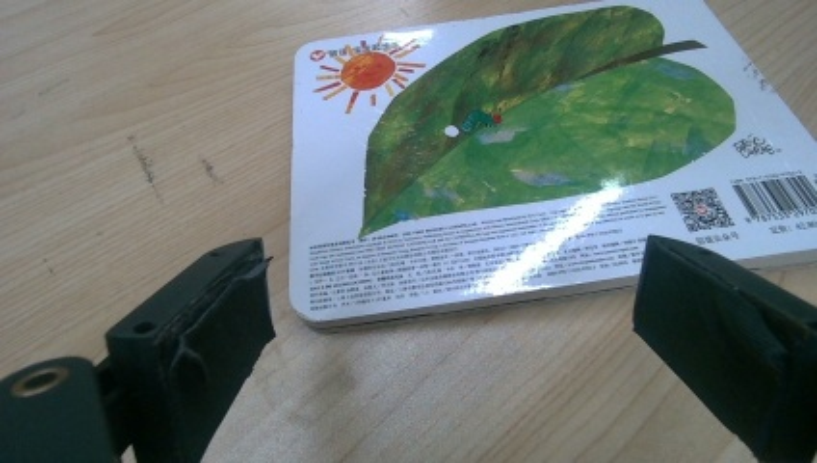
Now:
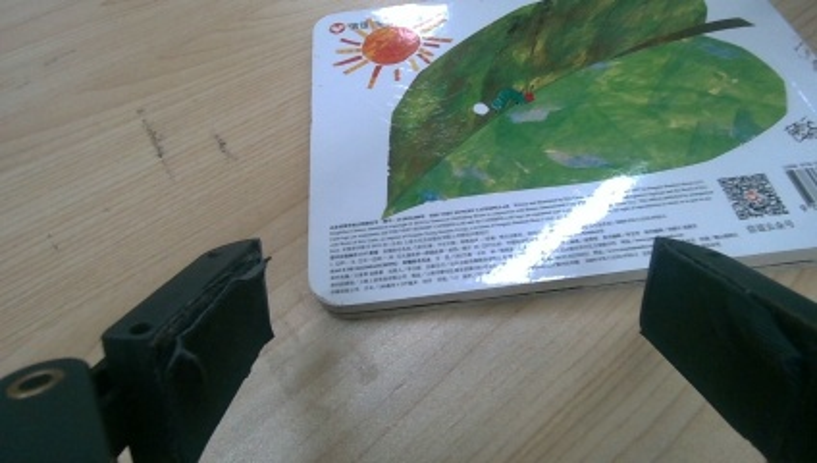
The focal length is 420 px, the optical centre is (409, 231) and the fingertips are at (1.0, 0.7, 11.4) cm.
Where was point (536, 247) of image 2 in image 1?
[502, 262]
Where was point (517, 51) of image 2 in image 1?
[486, 74]
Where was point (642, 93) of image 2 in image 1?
[603, 113]
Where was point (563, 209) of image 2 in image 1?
[527, 225]
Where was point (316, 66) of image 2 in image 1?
[297, 92]
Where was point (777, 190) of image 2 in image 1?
[724, 203]
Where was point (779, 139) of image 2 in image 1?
[727, 156]
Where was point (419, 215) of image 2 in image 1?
[393, 234]
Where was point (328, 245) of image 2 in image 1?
[308, 265]
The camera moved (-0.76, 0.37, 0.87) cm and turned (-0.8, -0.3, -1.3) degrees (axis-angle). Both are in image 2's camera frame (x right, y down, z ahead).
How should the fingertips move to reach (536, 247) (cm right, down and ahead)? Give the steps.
In image 1: (502, 262)
Lens distortion: small
Without the rotation = (502, 262) rotated by (0.8, 0.3, 1.3) degrees = (504, 258)
Disparity in x = 504 - 536 = -32 px
Pixels from centre = 504 - 409 = 95 px
Depth = (focal length · move right - pixels from centre · move ahead) / disparity = (420 · (-0.76) - 95 · 0.87) / (-32) = (-319.2 - 82.65) / (-32) = -401.85 / (-32) = 12.6 cm
Right of the camera = (x - centre x) · depth / focal length = (536 - 409) · 12.6 / 420 = 3.8 cm
Down from the camera = (y - centre y) · depth / focal length = (247 - 231) · 12.6 / 420 = 0.5 cm
From the fingertips = (right, down, depth) - fingertips = (3.8, 0.5, 12.6) - (1.0, 0.7, 11.4) = (2.8, -0.2, 1.2) cm
Between the fingers? maybe
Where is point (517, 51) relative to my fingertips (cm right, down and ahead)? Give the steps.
In image 1: (486, 74)
Lens distortion: small
Without the rotation = (486, 74) rotated by (0.8, 0.3, 1.3) degrees = (492, 69)
Disparity in x = 492 - 517 = -25 px
Pixels from centre = 492 - 409 = 83 px
Depth = (focal length · move right - pixels from centre · move ahead) / disparity = (420 · (-0.76) - 83 · 0.87) / (-25) = (-319.2 - 72.21) / (-25) = -391.41 / (-25) = 15.7 cm
Right of the camera = (x - centre x) · depth / focal length = (517 - 409) · 15.7 / 420 = 4.0 cm
Down from the camera = (y - centre y) · depth / focal length = (51 - 231) · 15.7 / 420 = -6.7 cm
From the fingertips = (right, down, depth) - fingertips = (4.0, -6.7, 15.7) - (1.0, 0.7, 11.4) = (3.0, -7.4, 4.3) cm
Between the fingers? no
